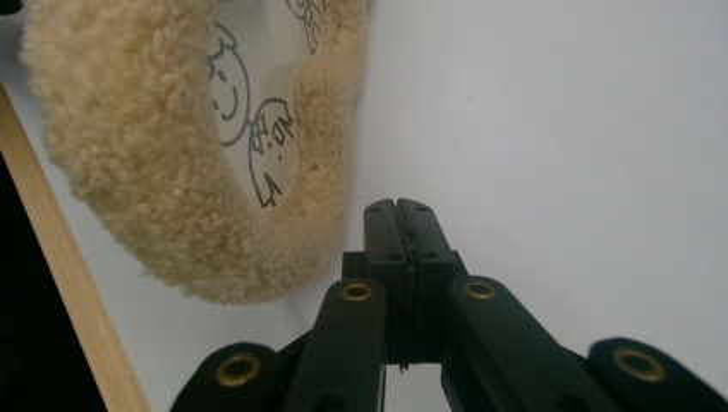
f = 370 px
(1) distance from camera to the point at (450,316)?
Solution: Around 2.8 inches.
(2) Tell me how much more distant the point at (21,182) is than the point at (160,299).
Solution: Around 1.1 inches.
(3) What's the camera depth reading for the point at (131,369)?
Solution: Around 6.1 inches.
(4) Tell me the distance from the camera to the point at (452,328).
Solution: Around 2.8 inches.
(5) Now find how far the point at (184,318) is from the point at (131,369).
Solution: Around 1.1 inches.
